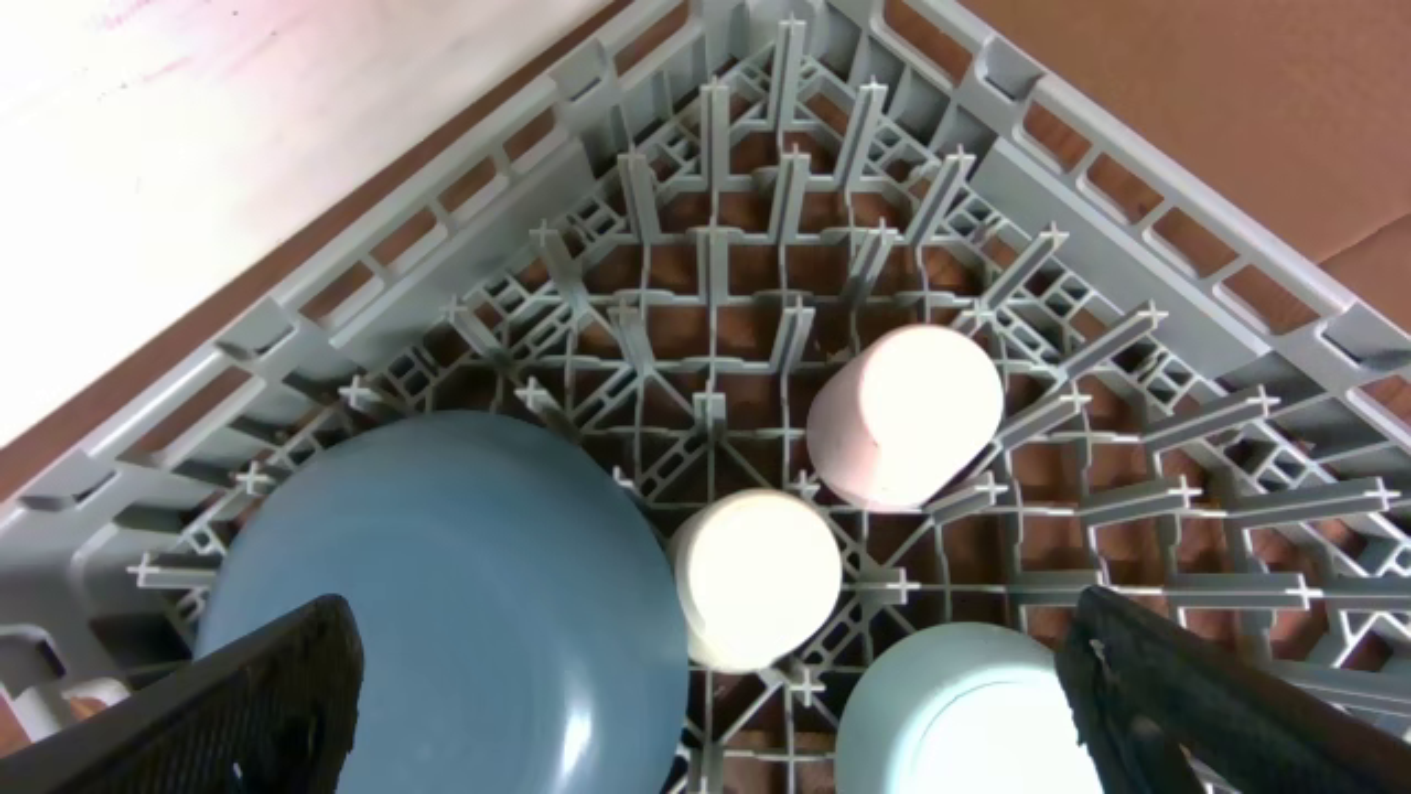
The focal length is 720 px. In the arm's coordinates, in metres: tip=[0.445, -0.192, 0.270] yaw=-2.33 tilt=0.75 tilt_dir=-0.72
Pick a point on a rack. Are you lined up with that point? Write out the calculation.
Rack: pixel (728, 287)
Where the gripper would land, going straight down: (718, 640)
Error right in the image: about 0.004 m
Error up in the image: about 0.183 m
Image right, in the arm's axes = (cos(yaw), sin(yaw)) = (cos(-2.33), sin(-2.33)) = (-0.688, -0.725)
Image up, in the arm's axes = (-sin(yaw), cos(yaw)) = (0.725, -0.688)
Move = error right * image right + error up * image up = 0.004 * (-0.688, -0.725) + 0.183 * (0.725, -0.688) = (0.130, -0.129) m
Target = tip + move = (0.445, -0.192) + (0.130, -0.129) = (0.575, -0.321) m
Distance to move = sqrt(0.130^2 + (-0.129)^2) = 0.183 m
Lined up (within 0.02 m)? 0.183 >= 0.02, so no
